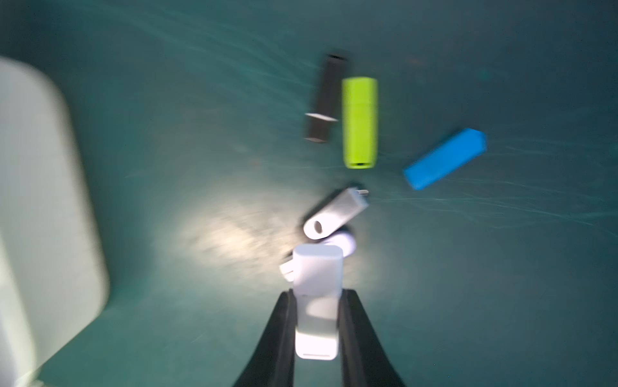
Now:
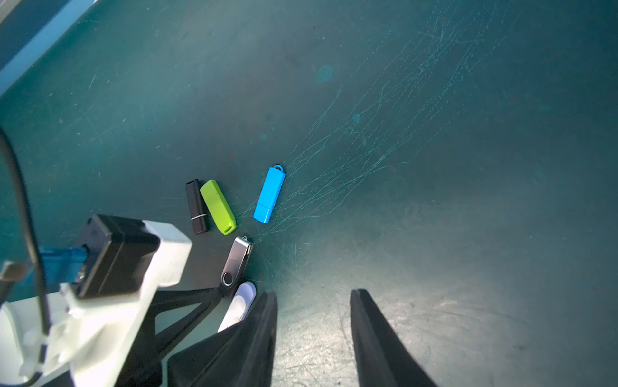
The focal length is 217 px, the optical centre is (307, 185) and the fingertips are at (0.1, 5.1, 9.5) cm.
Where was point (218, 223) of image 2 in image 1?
[347, 147]
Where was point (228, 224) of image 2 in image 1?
[363, 159]
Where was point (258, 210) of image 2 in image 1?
[416, 168]
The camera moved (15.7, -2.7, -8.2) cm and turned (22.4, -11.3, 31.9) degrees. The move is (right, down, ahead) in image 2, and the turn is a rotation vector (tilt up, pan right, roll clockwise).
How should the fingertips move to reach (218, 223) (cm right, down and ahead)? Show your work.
Match in image 1: (347, 147)
Lens distortion: small
With the camera's turn undone = (347, 147) rotated by (-22.4, 11.3, -31.9) degrees = (387, 201)
Parallax in x = 387 − 218 = 169 px
Pixels from centre = 387 − 307 = 80 px
Depth = (focal length × move right − pixels from centre × move ahead) / parallax = (217 × 15.7 − 80 × (-8.2)) / 169 = (3406.9 − (-656)) / 169 = 4062.9 / 169 = 24.0 cm
Right of the camera ≈ -10.0 cm
Down from the camera ≈ 3.9 cm
From the fingertips = (right, down, depth) − fingertips = (-10.0, 3.9, 24.0) − (0.1, 5.1, 9.5) = (-10.1, -1.2, 14.5) cm
Would closing now pinch that exact spot? no
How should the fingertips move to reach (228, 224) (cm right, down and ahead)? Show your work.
Match in image 1: (363, 159)
Lens distortion: small
With the camera's turn undone = (363, 159) rotated by (-22.4, 11.3, -31.9) degrees = (410, 202)
Parallax in x = 410 − 228 = 182 px
Pixels from centre = 410 − 307 = 103 px
Depth = (focal length × move right − pixels from centre × move ahead) / parallax = (217 × 15.7 − 103 × (-8.2)) / 182 = (3406.9 − (-844.6)) / 182 = 4251.5 / 182 = 23.4 cm
Right of the camera ≈ -8.6 cm
Down from the camera ≈ 3.9 cm
From the fingertips = (right, down, depth) − fingertips = (-8.6, 3.9, 23.4) − (0.1, 5.1, 9.5) = (-8.7, -1.2, 13.9) cm
Would closing now pinch that exact spot? no
